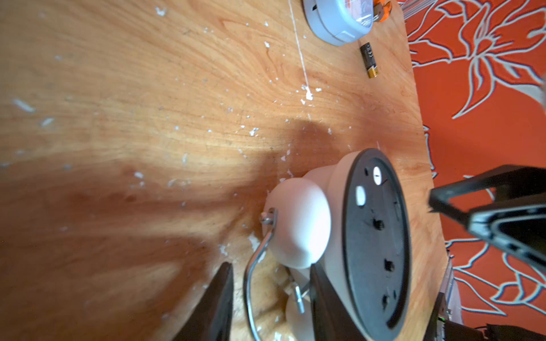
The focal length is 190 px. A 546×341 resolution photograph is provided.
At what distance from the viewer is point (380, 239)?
0.130m

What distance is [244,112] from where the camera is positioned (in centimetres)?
13.3

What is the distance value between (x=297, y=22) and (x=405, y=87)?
41.4 cm

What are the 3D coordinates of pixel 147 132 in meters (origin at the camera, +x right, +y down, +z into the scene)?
(-0.062, -0.015, 0.092)

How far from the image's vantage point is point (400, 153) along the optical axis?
0.371 meters

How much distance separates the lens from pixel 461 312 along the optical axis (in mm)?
571

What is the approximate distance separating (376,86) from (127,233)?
374 millimetres

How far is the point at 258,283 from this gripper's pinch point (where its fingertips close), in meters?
0.035

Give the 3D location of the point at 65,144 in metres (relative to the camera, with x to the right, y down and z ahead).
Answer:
(-0.081, -0.007, 0.074)

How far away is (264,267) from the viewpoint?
0.416ft

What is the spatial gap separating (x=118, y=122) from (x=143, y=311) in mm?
78

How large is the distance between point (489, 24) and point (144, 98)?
82.7cm

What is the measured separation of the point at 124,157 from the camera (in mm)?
85

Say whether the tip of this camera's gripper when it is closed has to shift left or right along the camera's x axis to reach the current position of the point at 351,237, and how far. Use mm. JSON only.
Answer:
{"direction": "right", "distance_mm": 40}

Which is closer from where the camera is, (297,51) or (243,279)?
(243,279)

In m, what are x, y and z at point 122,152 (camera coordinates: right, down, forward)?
(-0.068, -0.005, 0.085)

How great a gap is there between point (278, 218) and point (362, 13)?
9.53 inches

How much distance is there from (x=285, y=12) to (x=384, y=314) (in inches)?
9.36

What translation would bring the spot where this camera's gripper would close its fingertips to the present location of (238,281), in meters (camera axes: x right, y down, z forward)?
(-0.023, 0.014, 0.018)

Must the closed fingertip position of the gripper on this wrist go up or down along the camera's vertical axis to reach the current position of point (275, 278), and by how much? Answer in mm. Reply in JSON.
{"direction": "down", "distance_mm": 22}

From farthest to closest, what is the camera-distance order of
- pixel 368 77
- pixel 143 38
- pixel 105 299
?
pixel 368 77 > pixel 143 38 > pixel 105 299

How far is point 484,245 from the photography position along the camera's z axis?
53.7 cm

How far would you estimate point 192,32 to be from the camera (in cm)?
11.5

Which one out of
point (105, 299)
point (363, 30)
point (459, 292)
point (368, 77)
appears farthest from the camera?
point (459, 292)

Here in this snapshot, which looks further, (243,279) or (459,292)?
(459,292)

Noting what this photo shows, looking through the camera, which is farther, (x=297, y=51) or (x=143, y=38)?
(x=297, y=51)

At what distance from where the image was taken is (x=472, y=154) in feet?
1.771
